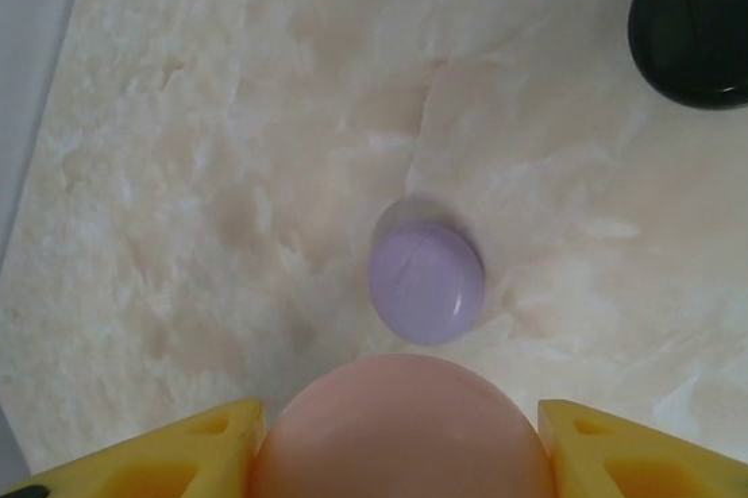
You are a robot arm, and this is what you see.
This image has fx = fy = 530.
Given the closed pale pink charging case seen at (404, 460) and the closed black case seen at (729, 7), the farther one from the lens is the closed black case.
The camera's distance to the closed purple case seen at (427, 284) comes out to 0.202 meters.
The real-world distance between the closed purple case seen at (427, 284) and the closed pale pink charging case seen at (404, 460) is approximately 0.127 meters.
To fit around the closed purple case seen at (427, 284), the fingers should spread 0.048 meters.
